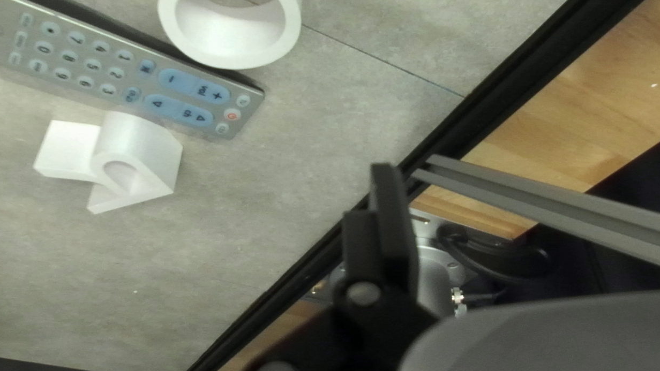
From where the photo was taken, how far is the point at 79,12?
0.306m

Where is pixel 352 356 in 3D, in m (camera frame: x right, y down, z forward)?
(0.004, 0.031, 0.105)

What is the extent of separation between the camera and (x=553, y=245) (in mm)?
494

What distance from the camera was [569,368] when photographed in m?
0.075

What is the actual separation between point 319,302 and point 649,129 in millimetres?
337

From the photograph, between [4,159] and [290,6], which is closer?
[290,6]

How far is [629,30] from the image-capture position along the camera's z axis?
32.7 centimetres

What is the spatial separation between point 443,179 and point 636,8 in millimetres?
145

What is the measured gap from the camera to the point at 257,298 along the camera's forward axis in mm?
592

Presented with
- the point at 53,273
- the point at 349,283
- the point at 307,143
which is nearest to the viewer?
the point at 349,283

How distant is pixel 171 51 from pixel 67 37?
0.052 m

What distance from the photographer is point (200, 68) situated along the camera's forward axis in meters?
0.324

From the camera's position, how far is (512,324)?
82mm

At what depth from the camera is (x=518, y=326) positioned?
8.2cm

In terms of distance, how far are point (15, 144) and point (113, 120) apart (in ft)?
0.302

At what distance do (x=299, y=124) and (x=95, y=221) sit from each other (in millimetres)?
208

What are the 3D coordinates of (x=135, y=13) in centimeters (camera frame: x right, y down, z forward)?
(-10.6, -9.4, 31.7)

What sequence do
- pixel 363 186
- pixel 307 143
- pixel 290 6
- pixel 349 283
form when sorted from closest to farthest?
pixel 349 283 → pixel 290 6 → pixel 307 143 → pixel 363 186

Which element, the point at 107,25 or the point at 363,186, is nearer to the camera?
the point at 107,25

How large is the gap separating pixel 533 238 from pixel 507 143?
0.132 metres

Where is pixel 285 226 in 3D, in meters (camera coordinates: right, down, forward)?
(-0.037, 0.034, 0.487)

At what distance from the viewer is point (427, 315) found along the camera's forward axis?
104 mm

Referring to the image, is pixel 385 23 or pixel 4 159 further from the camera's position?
pixel 4 159
